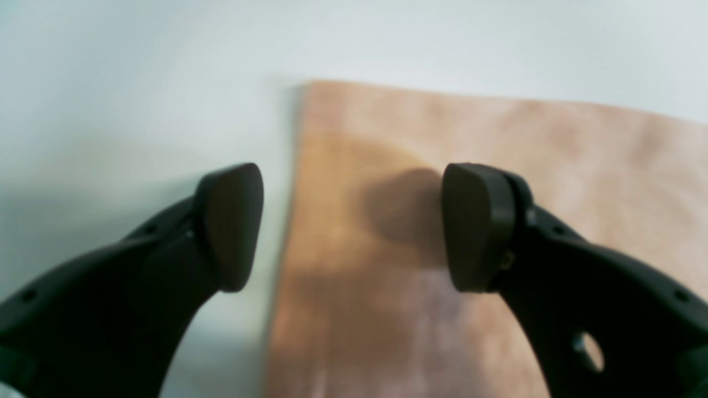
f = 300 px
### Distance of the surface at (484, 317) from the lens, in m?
Measured from the camera, the surface at (484, 317) is 0.114 meters away.

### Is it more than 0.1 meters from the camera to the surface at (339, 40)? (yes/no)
Yes.

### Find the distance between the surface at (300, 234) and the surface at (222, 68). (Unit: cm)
As the crow flies, the surface at (300, 234) to the surface at (222, 68) is 9.4 centimeters.

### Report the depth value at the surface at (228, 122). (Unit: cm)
The camera sees the surface at (228, 122) at a depth of 14.0 centimeters.

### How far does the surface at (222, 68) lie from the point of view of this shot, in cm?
Along the camera's viewing axis, the surface at (222, 68) is 15.0 centimeters out.

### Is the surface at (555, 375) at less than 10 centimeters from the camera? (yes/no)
Yes.

